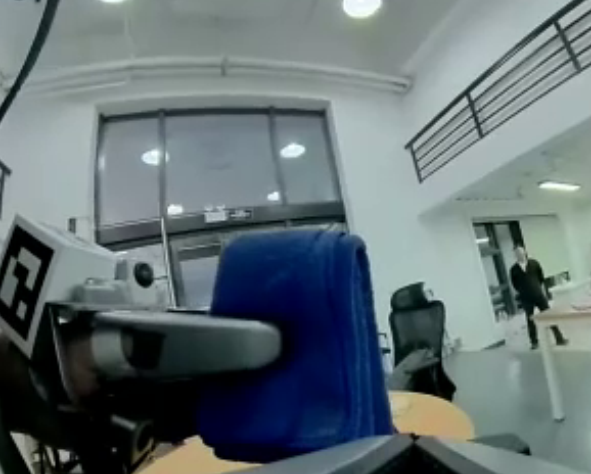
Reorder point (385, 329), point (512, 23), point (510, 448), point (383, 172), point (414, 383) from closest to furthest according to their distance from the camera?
point (510, 448) → point (414, 383) → point (512, 23) → point (385, 329) → point (383, 172)

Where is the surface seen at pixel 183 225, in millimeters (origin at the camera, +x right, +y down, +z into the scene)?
(-1521, -165, 4428)

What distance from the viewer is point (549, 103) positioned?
2422 mm

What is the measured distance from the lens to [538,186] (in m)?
3.843

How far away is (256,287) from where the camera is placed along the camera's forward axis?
0.172 metres

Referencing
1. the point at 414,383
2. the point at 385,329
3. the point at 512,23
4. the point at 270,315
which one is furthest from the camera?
the point at 385,329

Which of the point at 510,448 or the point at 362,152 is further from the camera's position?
the point at 362,152

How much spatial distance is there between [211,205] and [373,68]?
3384mm

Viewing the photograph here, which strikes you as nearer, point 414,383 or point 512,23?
point 414,383

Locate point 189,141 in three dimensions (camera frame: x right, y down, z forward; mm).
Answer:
(-1601, -1391, 4809)

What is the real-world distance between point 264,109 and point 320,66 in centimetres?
109.0

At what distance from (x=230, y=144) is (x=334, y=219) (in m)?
1.944

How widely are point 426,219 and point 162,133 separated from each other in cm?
426.9

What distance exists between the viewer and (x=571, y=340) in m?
2.679

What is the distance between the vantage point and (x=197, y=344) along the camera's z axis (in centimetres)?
15.2

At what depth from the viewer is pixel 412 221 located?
4.744 m

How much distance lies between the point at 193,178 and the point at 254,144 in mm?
1041

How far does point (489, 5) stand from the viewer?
3089 mm

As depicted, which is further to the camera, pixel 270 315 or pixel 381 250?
pixel 381 250

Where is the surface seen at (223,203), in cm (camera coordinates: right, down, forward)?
(-101.3, -47.6, 465.4)

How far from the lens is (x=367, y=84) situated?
16.595 feet

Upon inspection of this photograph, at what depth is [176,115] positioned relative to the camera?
15.977 feet

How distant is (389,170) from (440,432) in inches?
186.68
